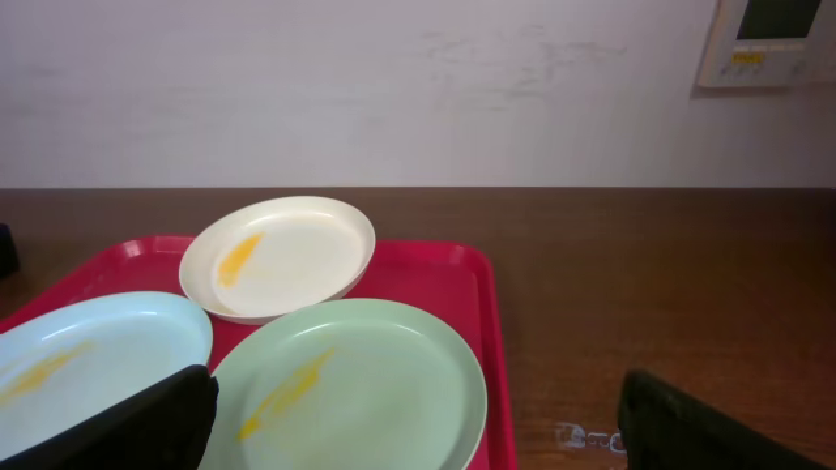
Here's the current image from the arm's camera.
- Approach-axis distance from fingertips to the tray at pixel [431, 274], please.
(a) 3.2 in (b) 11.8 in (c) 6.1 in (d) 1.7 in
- (b)
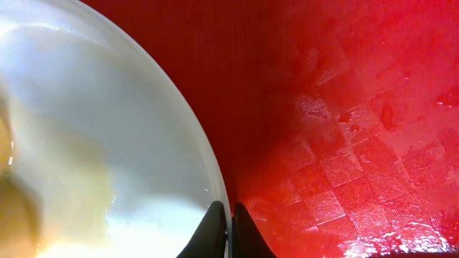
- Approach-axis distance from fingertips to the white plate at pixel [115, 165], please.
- 0.7 in
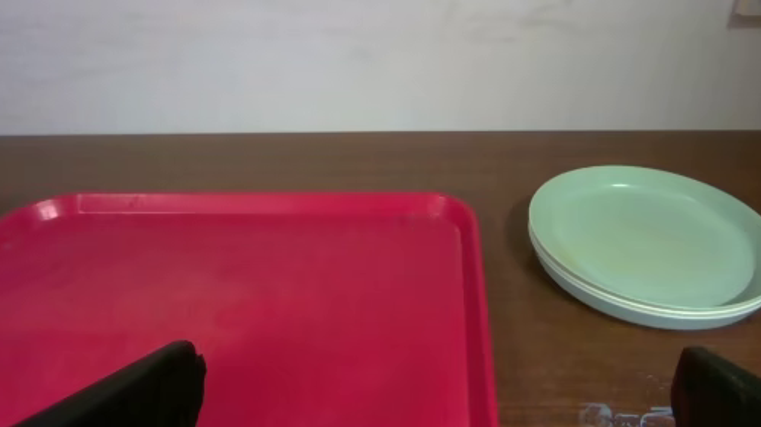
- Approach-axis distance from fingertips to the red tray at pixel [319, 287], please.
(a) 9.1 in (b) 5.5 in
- (a)
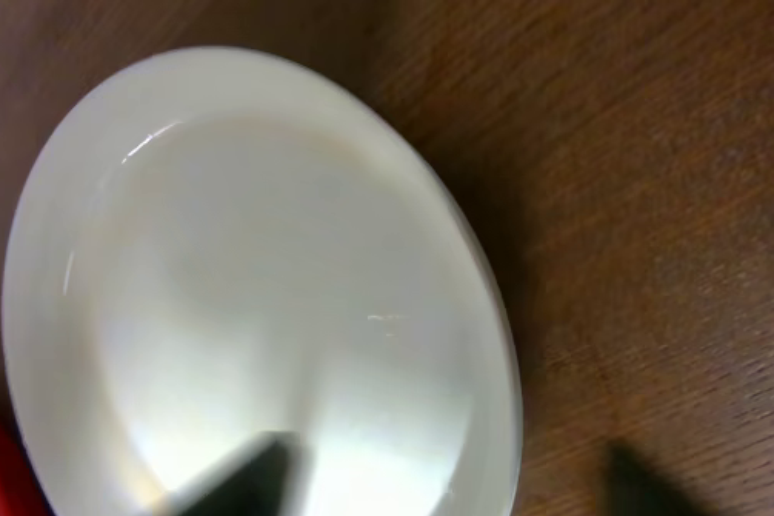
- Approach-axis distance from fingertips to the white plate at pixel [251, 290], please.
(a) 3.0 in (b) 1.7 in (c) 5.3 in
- (a)
